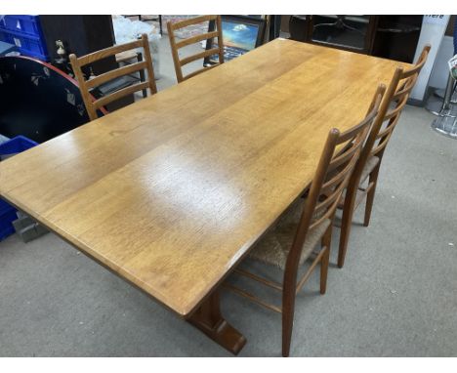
- Not the pixel distance, the real one: how far is the wooden cabinet at (361, 33) from the chair leg at (346, 224)?
a. 1.19 m
b. 2.07 m
- b.
- What is the distance between the camera and the table foot?
a. 2.36 m
b. 1.40 m
- a.
- the ladder back chair at (308, 223) or the chair leg at (346, 224) nearer to camera
a. the ladder back chair
b. the chair leg
- a.
- So how far away from us is the wooden cabinet at (361, 33) in this picture?
a. 1.25 m
b. 2.28 m
c. 7.60 m
d. 4.17 m
- d.
- What is the depth value of the spot at pixel (425, 36)?
a. 6.70 m
b. 11.24 m
c. 4.00 m
- c.
